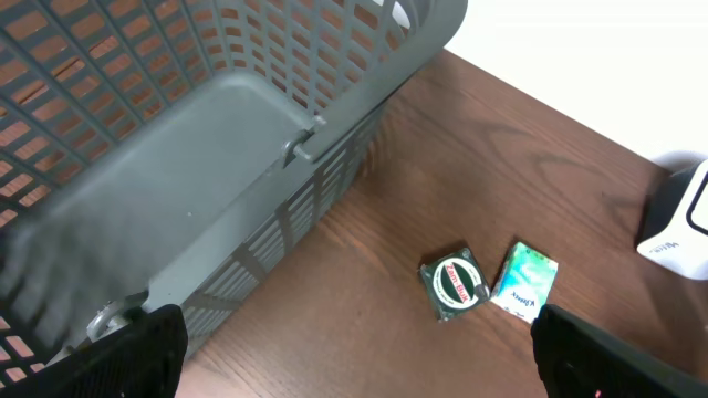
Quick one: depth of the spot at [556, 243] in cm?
Roughly 45.3 cm from the viewpoint.

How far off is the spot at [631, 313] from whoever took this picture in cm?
Close to 42.8 cm.

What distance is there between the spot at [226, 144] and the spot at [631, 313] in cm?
approx 53.9 cm

